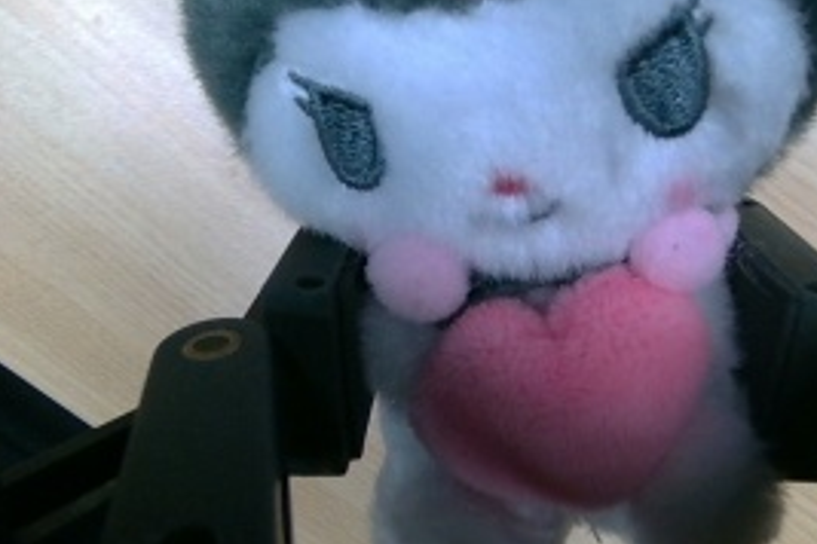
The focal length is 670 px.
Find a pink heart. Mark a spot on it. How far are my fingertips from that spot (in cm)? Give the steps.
Where the fingertips would meet: at (531, 246), depth: about 11.2 cm
Pink heart: at (555, 398), depth: about 6.4 cm
Ahead = object depth - fingertip depth = 6.4 - 11.2 = -4.8 cm
Right of the fingertips: about -0.1 cm
Down from the fingertips: about 1.2 cm
Total distance = sqrt(ahead^2 + right^2 + down^2) = sqrt((-4.8)^2 + (-0.1)^2 + 1.2^2) = 4.9 cm
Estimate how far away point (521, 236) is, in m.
0.07
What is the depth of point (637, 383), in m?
0.06
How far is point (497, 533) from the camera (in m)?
0.07
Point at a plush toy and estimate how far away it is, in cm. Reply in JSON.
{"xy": [518, 25], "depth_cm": 5.6}
